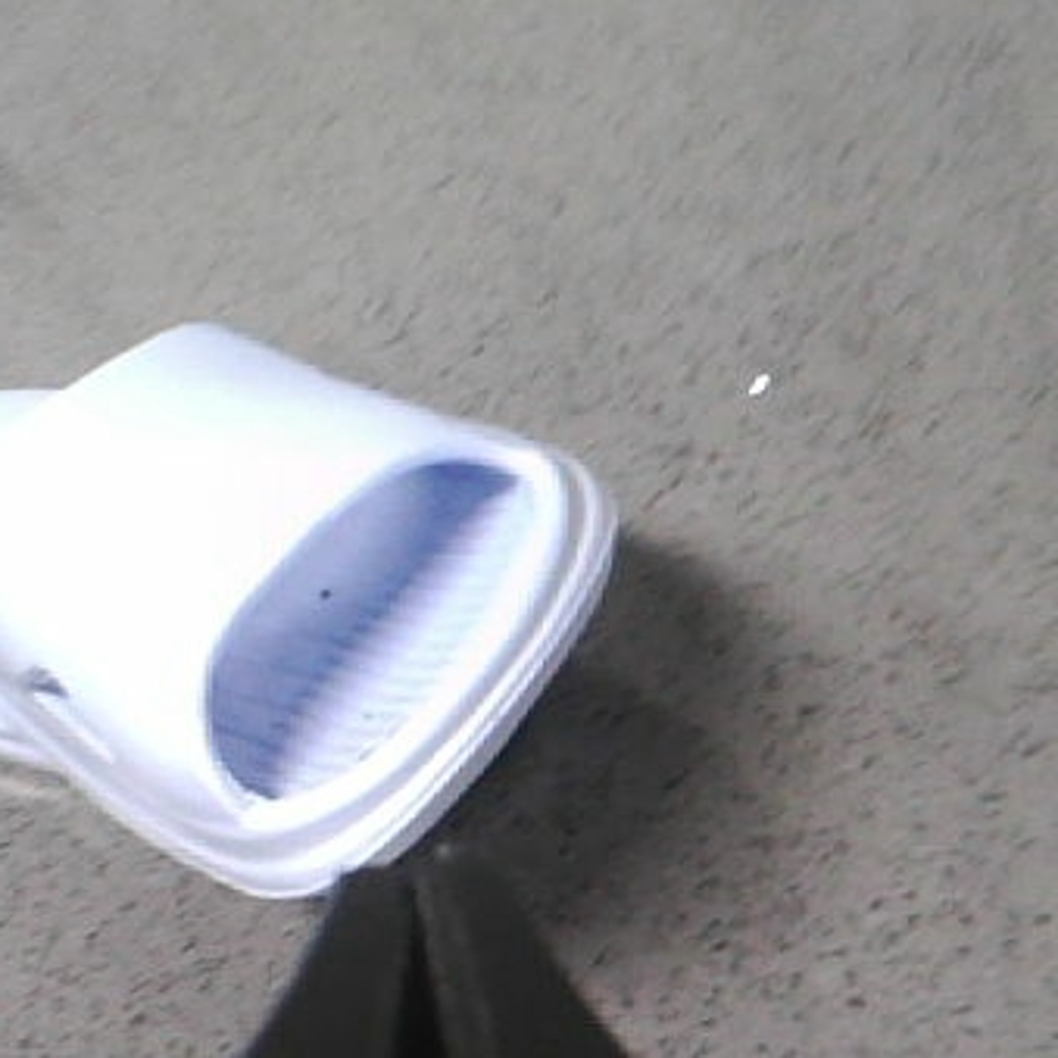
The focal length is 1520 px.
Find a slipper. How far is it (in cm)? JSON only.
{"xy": [216, 582], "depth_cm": 24.9}
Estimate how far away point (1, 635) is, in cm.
28.5
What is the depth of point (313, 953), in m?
0.098
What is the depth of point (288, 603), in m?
0.257
